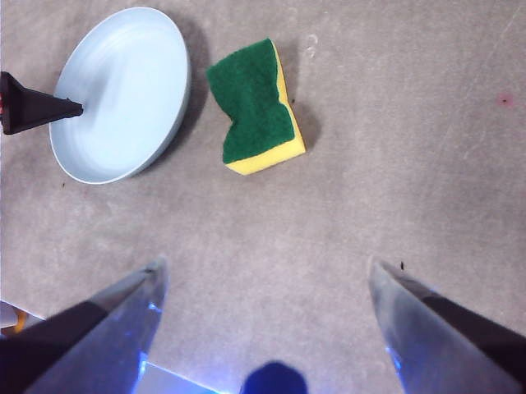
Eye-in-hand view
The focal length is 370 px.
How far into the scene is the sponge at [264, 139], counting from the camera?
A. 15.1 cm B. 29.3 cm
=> B
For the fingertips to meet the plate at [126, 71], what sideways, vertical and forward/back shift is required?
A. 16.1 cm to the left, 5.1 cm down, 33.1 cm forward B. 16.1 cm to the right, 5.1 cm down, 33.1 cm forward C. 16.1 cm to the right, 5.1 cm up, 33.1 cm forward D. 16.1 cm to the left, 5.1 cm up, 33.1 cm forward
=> D
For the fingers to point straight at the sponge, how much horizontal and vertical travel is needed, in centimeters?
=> 0.4 cm to the left, 0.9 cm up.
